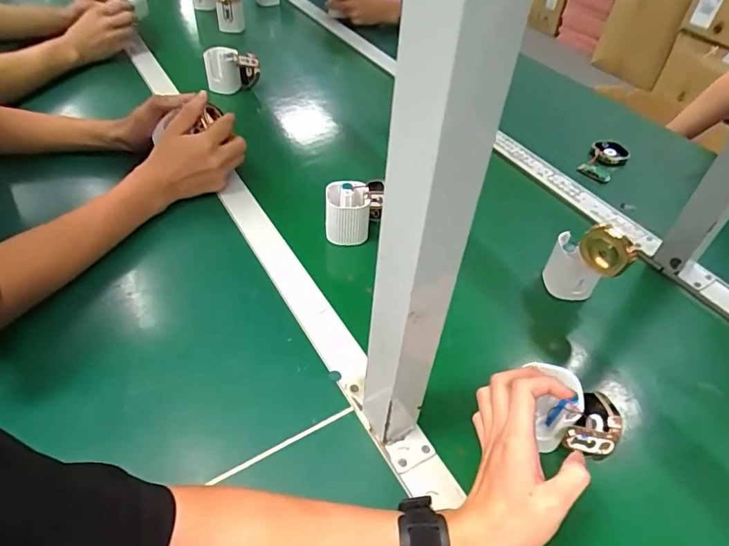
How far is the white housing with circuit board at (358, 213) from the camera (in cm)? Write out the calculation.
Opposite edges: (354, 181), (354, 246)
Physical size ≈ 8.4 cm
Apparent size = 246 - 181 = 65 px
Focal length ≈ 490 px
Depth = focal length * physical size / apparent size = 490 * 8.4 / 65 = 63.3 cm
